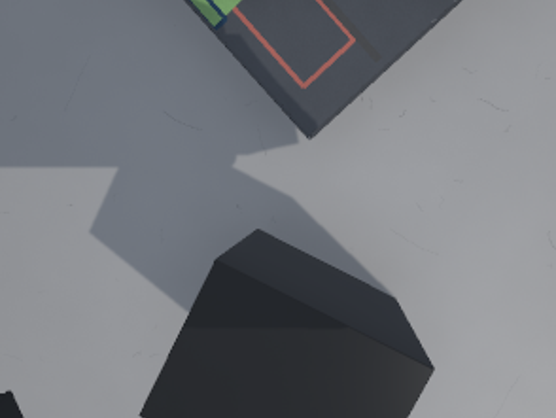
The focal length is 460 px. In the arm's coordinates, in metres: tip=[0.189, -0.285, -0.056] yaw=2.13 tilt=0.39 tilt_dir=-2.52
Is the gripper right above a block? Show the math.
Block: pixel (292, 371)
Spot straight below the gripper: (303, 343)
Error right in the picture ≈ -0.002 m
Error up in the picture ≈ -0.007 m
Picture right, in the arm's axes = (cos(yaw), sin(yaw)) = (cos(2.13), sin(2.13)) = (-0.531, 0.848)
Picture up, in the arm's axes = (-sin(yaw), cos(yaw)) = (-0.848, -0.531)
Move = error right × picture right + error up × picture up = -0.002 × (-0.531, 0.848) + (-0.007) × (-0.848, -0.531) = (0.007, 0.002) m
New position = tip + move = (0.189, -0.285) + (0.007, 0.002) = (0.196, -0.283) m
Distance to move = √(0.007² + 0.002²) = 0.007 m
Lined up (within 0.02 m)? 0.007 < 0.02, so yes
